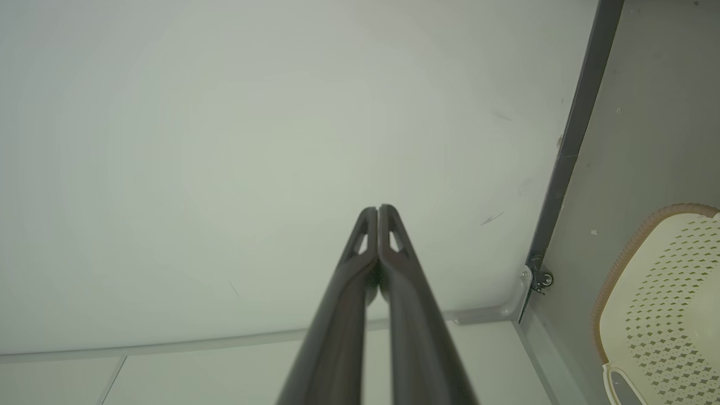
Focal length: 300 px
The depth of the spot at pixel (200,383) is 80.5cm.
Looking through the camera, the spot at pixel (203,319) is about 85.6cm away.
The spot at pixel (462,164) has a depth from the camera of 62.5cm.
